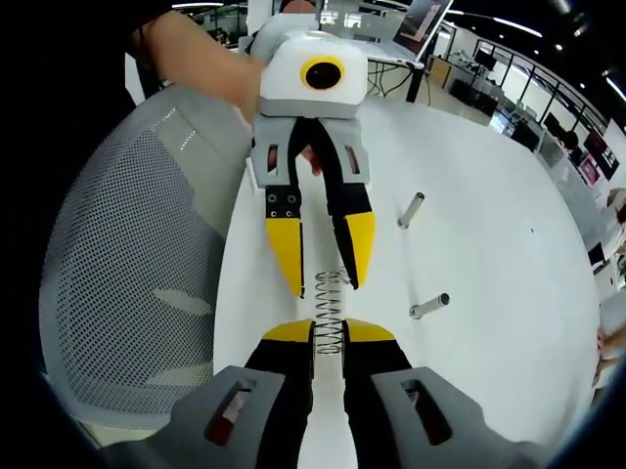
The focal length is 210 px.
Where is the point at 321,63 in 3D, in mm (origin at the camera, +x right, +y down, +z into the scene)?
(0, -98, 93)

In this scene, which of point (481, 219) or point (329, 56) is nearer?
point (329, 56)

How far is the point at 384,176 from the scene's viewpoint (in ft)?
1.007

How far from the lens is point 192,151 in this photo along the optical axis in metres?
0.221

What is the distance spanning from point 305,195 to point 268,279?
0.402ft

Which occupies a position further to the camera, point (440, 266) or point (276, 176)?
point (440, 266)

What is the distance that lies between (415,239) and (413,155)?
193mm

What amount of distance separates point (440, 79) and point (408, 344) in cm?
557.0

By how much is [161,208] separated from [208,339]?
0.156 metres

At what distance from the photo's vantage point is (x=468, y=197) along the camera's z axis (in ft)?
0.994

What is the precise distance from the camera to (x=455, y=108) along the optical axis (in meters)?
2.807

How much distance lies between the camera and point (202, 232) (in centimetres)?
22.8

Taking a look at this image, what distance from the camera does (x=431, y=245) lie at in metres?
0.243

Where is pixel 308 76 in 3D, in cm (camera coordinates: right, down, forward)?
(-0.8, -9.4, 10.0)

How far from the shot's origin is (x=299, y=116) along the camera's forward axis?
13.7 centimetres

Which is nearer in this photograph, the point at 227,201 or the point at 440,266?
the point at 440,266

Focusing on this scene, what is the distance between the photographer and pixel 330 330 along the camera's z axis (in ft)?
0.373
